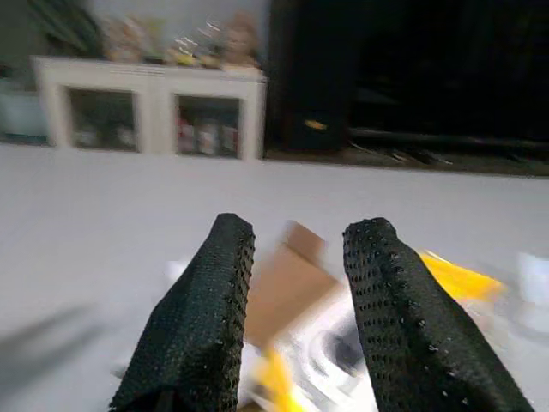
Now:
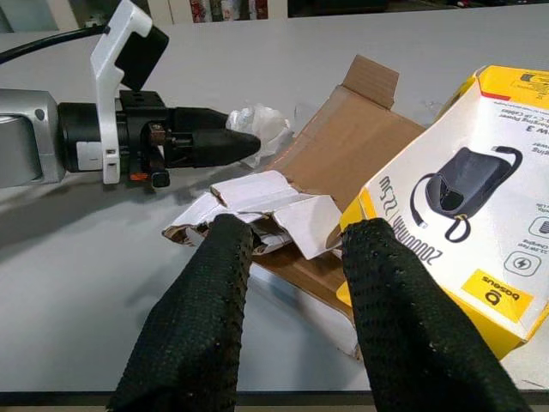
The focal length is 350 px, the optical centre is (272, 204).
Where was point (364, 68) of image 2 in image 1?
[300, 233]
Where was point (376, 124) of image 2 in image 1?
[306, 279]
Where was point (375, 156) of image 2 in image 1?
[302, 306]
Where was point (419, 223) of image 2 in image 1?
[320, 373]
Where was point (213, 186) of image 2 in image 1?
hidden
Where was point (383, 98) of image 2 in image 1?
[313, 258]
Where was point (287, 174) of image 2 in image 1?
hidden
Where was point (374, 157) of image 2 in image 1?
[301, 307]
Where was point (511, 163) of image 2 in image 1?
hidden
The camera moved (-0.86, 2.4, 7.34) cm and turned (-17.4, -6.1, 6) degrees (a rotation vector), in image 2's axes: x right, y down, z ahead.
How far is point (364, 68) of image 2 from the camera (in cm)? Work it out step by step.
In image 1: (300, 233)
Lens distortion: small
Corrected for the turn = (300, 233) rotated by (17.4, 6.1, -6) degrees = (337, 120)
Shift in y = 120 − 68 = 52 px
Pixels from centre = 120 − 204 = -84 px
Depth = (focal length × move down − pixels from centre × move ahead) / shift = (350 × 2.4 − (-84) × 7.34) / 52 = (840 − (-616.56)) / 52 = 1456.56 / 52 = 28.0 cm
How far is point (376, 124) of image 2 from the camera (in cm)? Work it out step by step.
In image 1: (306, 279)
Lens distortion: small
Corrected for the turn = (306, 279) rotated by (17.4, 6.1, -6) degrees = (346, 166)
Shift in y = 166 − 124 = 42 px
Pixels from centre = 166 − 204 = -38 px
Depth = (focal length × move down − pixels from centre × move ahead) / shift = (350 × 2.4 − (-38) × 7.34) / 42 = (840 − (-278.92)) / 42 = 1118.92 / 42 = 26.6 cm
